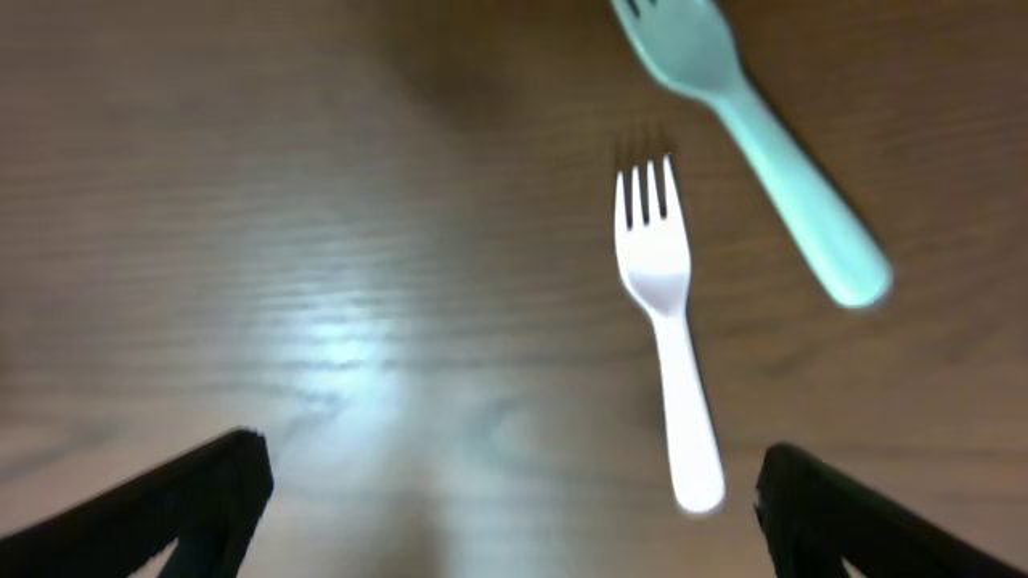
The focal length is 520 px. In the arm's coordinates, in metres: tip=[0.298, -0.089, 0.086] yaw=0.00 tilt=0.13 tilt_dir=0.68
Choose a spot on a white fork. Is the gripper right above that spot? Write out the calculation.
White fork: pixel (675, 354)
Going straight down, the gripper lands at: (483, 289)
Gap right in the picture ≈ 0.074 m
Gap up in the picture ≈ -0.028 m
Picture right, in the arm's axes = (cos(yaw), sin(yaw)) = (cos(0.00), sin(0.00)) = (1.000, 0.000)
Picture up, in the arm's axes = (-sin(yaw), cos(yaw)) = (0.000, 1.000)
Move = gap right × picture right + gap up × picture up = 0.074 × (1.000, 0.000) + (-0.028) × (0.000, 1.000) = (0.074, -0.028) m
Goal = tip + move = (0.298, -0.089) + (0.074, -0.028) = (0.372, -0.117) m
Distance to move = √(0.074² + (-0.028)²) = 0.079 m
Lined up (within 0.02 m)? 0.079 ≥ 0.02, so no
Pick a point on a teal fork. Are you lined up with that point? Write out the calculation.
Teal fork: pixel (771, 146)
Going straight down, the gripper lands at: (483, 289)
Gap right in the picture ≈ 0.095 m
Gap up in the picture ≈ 0.050 m
Picture right, in the arm's axes = (cos(yaw), sin(yaw)) = (cos(0.00), sin(0.00)) = (1.000, 0.000)
Picture up, in the arm's axes = (-sin(yaw), cos(yaw)) = (0.000, 1.000)
Move = gap right × picture right + gap up × picture up = 0.095 × (1.000, 0.000) + 0.050 × (0.000, 1.000) = (0.095, 0.050) m
Goal = tip + move = (0.298, -0.089) + (0.095, 0.050) = (0.393, -0.039) m
Distance to move = √(0.095² + 0.050²) = 0.107 m
Lined up (within 0.02 m)? 0.107 ≥ 0.02, so no
